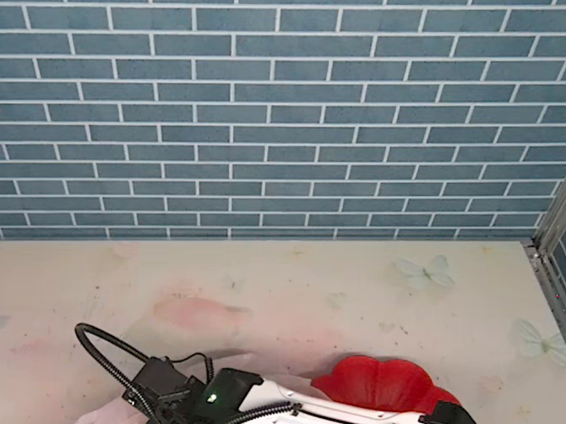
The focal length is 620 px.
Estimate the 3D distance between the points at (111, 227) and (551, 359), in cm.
84.8
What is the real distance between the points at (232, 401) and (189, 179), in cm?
61.6
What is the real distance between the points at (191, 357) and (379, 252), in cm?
58.0
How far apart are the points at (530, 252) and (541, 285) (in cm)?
8.7
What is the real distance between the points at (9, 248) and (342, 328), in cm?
66.6
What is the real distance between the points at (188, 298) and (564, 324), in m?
0.70
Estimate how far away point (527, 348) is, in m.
1.09
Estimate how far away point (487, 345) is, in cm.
108.8
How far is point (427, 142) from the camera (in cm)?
109.9
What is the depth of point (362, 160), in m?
1.12
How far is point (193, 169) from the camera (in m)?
1.13
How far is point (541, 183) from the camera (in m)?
1.17
